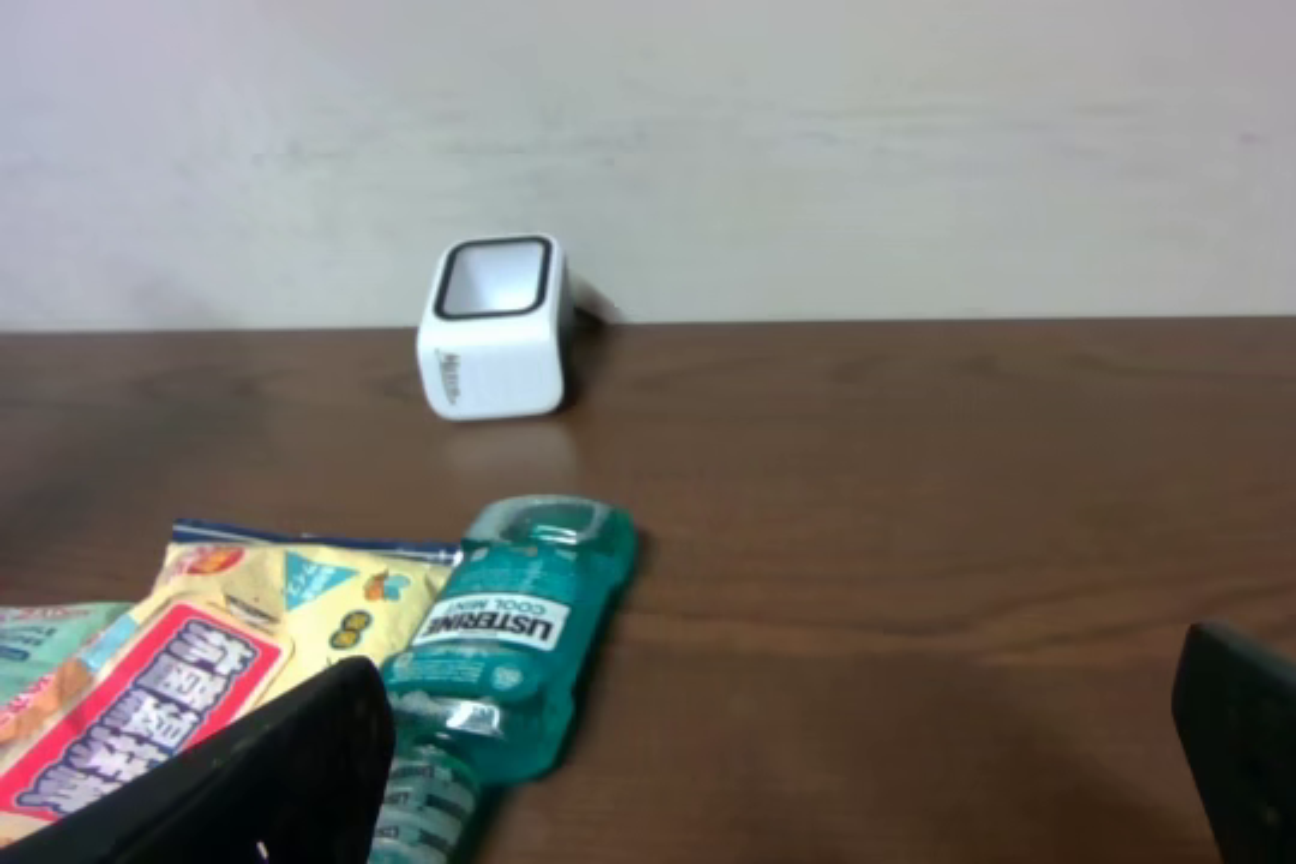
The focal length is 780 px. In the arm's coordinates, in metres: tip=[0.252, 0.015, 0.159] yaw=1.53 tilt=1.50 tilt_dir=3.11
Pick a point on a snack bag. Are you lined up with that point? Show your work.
Snack bag: pixel (265, 608)
Spot straight below the gripper: below the image
Error right in the image ≈ -0.205 m
Error up in the image ≈ 0.165 m
Image right, in the arm's axes = (cos(yaw), sin(yaw)) = (cos(1.53), sin(1.53)) = (0.041, 0.999)
Image up, in the arm's axes = (-sin(yaw), cos(yaw)) = (-0.999, 0.041)
Move = error right × image right + error up × image up = -0.205 × (0.041, 0.999) + 0.165 × (-0.999, 0.041) = (-0.173, -0.198) m
New position = tip + move = (0.252, 0.015) + (-0.173, -0.198) = (0.079, -0.183) m
Distance to move = √((-0.173)² + (-0.198)²) = 0.263 m
Lined up (within 0.02 m)? 0.263 ≥ 0.02, so no
